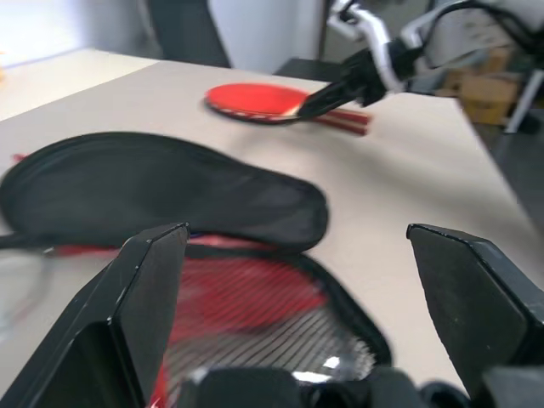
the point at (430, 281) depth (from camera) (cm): 9.0
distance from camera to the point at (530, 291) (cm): 6.3
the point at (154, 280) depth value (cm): 7.4
